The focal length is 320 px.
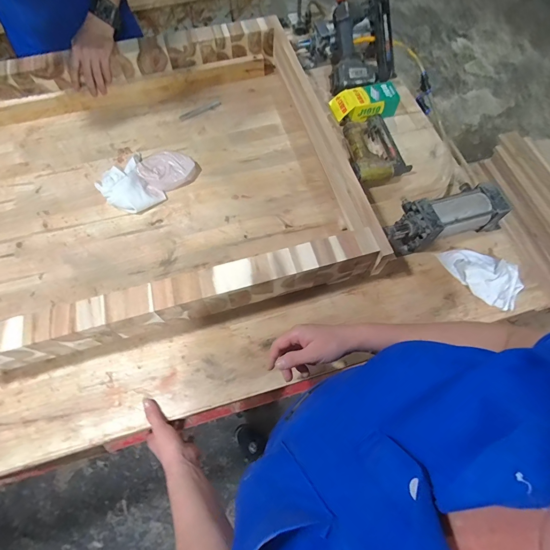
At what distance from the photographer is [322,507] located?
20.5 centimetres

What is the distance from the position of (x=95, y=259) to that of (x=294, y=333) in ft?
1.49

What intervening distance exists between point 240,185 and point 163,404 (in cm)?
47.6

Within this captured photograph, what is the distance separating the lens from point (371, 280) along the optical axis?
0.64 m

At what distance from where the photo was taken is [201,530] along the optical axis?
1.297 feet

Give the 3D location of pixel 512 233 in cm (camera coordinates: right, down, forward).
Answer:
(102.7, -17.9, 138.7)

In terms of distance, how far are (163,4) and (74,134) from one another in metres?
1.07

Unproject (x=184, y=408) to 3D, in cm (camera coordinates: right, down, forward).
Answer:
(-15.3, 22.5, 54.3)

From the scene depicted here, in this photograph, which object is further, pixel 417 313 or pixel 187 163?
pixel 187 163

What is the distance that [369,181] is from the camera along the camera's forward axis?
719 mm

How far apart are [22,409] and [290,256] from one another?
521 mm

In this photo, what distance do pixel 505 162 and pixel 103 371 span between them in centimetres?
168.8

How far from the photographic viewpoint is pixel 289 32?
93.8 cm

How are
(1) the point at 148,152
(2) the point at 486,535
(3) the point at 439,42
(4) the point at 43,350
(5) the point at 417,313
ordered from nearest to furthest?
(2) the point at 486,535 < (4) the point at 43,350 < (5) the point at 417,313 < (1) the point at 148,152 < (3) the point at 439,42

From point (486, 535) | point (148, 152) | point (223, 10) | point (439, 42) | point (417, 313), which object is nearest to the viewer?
point (486, 535)

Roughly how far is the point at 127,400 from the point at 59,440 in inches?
4.56

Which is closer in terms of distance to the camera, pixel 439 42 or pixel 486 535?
pixel 486 535

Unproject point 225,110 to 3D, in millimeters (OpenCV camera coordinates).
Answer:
(-126, -421, 820)

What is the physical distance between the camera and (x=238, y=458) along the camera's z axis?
48.55 inches

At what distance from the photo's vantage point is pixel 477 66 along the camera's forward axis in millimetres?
2085

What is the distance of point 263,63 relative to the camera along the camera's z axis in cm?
83.6

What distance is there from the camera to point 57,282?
63.9 cm

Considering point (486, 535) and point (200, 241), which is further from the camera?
point (200, 241)
